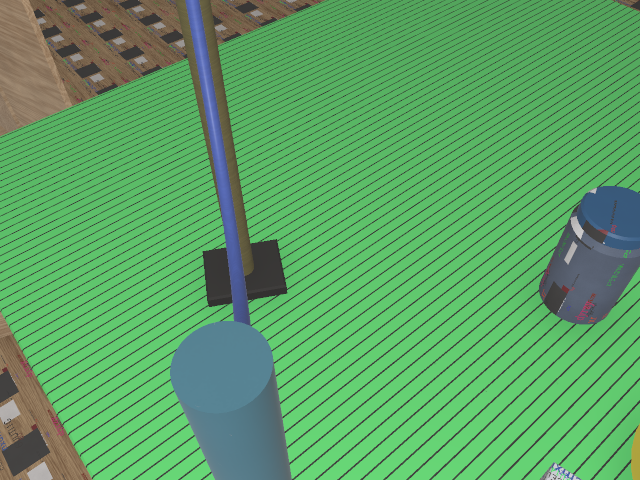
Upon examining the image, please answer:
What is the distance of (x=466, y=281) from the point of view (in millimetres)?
588

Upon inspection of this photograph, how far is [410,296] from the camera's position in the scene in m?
0.577

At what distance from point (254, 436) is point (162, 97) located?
0.733 metres

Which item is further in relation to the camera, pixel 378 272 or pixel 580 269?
pixel 378 272

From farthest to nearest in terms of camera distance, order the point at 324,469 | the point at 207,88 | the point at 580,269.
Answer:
1. the point at 580,269
2. the point at 324,469
3. the point at 207,88

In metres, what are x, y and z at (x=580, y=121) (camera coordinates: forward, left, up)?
(0.753, -0.340, 0.155)

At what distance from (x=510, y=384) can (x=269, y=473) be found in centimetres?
40.0

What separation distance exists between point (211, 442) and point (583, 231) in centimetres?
42.6

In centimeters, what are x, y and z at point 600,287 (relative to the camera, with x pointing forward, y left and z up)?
(50.1, -24.4, -4.1)

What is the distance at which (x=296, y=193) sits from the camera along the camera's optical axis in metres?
0.674

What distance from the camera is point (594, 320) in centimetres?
54.1

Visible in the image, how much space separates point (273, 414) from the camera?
144mm

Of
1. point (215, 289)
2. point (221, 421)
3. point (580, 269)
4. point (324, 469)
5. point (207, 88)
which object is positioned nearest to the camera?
point (221, 421)

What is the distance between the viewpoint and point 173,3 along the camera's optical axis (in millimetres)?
2865

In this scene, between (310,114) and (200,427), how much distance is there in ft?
2.201

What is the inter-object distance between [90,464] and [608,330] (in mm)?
479

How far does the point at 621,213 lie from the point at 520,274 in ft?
0.453

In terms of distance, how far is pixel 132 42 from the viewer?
2.634 metres

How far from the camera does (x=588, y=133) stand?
29.02 inches

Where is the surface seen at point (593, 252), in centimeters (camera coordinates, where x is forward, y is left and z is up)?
(47.8, -22.7, -1.0)

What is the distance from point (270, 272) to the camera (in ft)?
1.904

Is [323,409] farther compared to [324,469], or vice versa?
[323,409]

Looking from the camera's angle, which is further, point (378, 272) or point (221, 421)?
point (378, 272)
